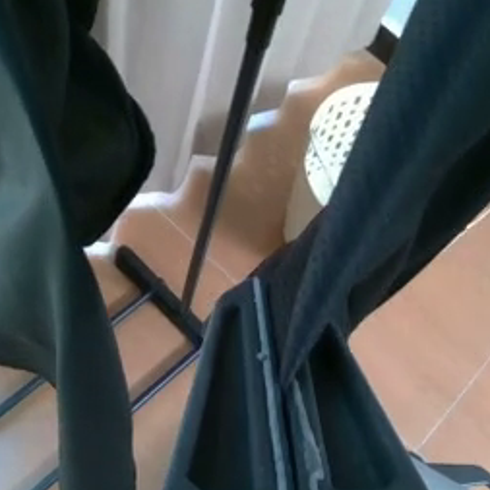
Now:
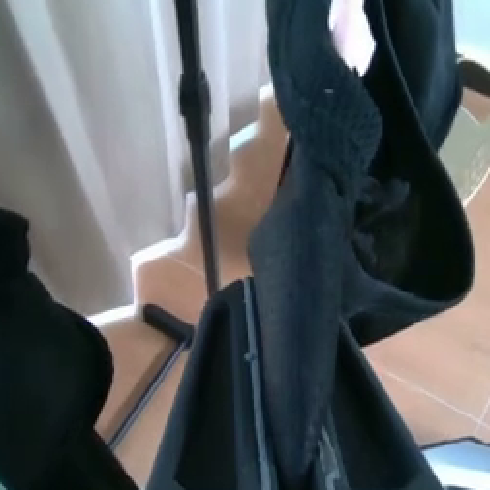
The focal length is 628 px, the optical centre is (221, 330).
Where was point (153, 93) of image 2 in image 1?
[202, 24]
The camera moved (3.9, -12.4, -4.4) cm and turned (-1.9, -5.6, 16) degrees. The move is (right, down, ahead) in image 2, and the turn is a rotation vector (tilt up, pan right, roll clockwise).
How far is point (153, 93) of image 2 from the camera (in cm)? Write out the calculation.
In image 1: (202, 24)
Lens distortion: small
With the camera's turn undone = (202, 24) rotated by (1.9, 5.6, -16) degrees = (175, 8)
Disparity in y = 8 − 93 = -85 px
Pixels from centre = 8 − 330 = -322 px
Depth = (focal length × move down − pixels from centre × move ahead) / disparity = (628 × (-12.4) − (-322) × (-4.4)) / (-85) = (-7787.2 − 1416.8) / (-85) = -9204 / (-85) = 108.3 cm
